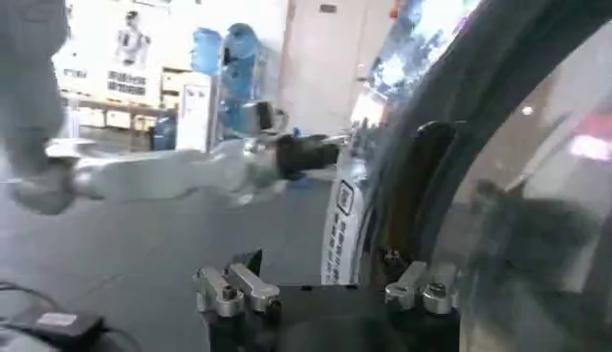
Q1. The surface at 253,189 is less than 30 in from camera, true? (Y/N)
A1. Y

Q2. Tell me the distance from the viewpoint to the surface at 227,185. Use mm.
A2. It's roughly 459 mm from the lens.

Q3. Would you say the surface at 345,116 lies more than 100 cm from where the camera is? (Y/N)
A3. Y

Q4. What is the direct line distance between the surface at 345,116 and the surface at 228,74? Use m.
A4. roughly 0.916 m

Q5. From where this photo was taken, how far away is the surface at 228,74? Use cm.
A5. I'd say 221.4 cm.

